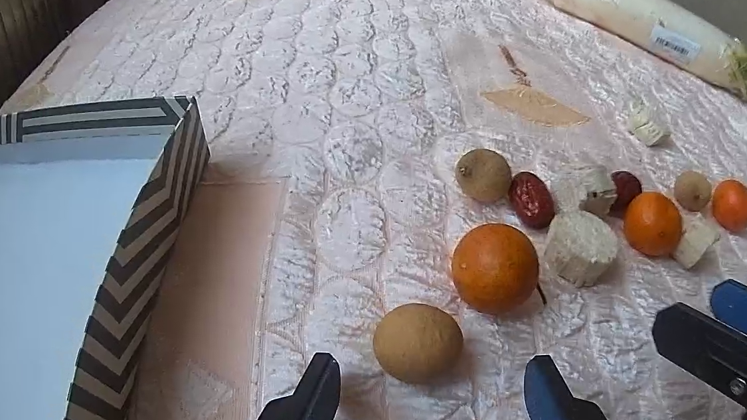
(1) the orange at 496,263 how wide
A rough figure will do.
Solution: 31 mm
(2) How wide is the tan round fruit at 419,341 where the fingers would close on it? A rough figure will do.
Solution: 27 mm
